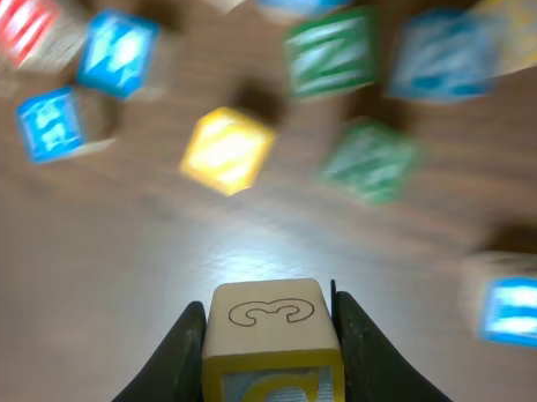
Seen from in front of a backlit sign showing this photo, does the cube near (372, 159) appear to the right or left of the blue block near (122, 36)? Right
If this photo were rotated 90 degrees counterclockwise, would the cube near (372, 159) be below or above the blue block near (122, 36)? Above
When handing tools across in bottom-to-top image order, which of the blue block near (122, 36) or the cube near (372, 159) passes over first? The cube
